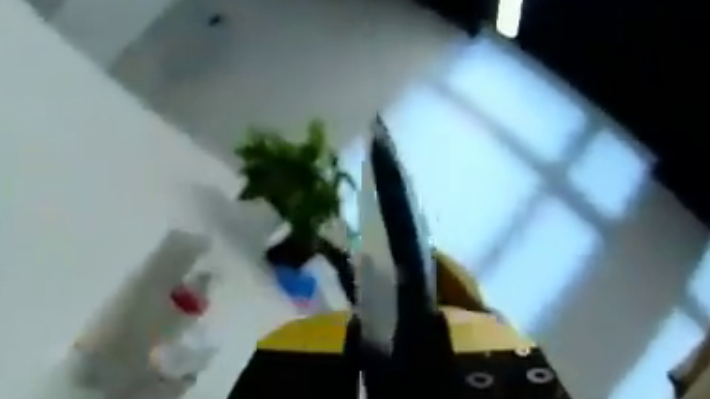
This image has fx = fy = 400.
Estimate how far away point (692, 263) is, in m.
2.043
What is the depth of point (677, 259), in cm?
207.0
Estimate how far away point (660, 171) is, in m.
2.320
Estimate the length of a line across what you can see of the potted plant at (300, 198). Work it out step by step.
Real span ≈ 40.9 cm
Endpoints: (269, 129), (326, 254)
Span in pixels = sqrt((326 - 269)^2 + (254 - 129)^2) = 137 px
